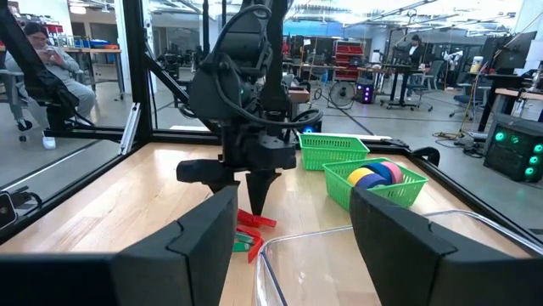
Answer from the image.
* **farther one between the spot at (423, 124) and the spot at (72, 185):** the spot at (423, 124)
* **lens-to-spot at (443, 48) distance:** 14.5ft
* **larger camera distance the spot at (111, 194) or the spot at (406, 78):** the spot at (406, 78)
* **the spot at (251, 94) depth (from camera):** 1.1ft
* **the spot at (355, 100) observed depth:** 16.3ft
* **distance the spot at (443, 48) to the spot at (72, 185):** 17.6ft
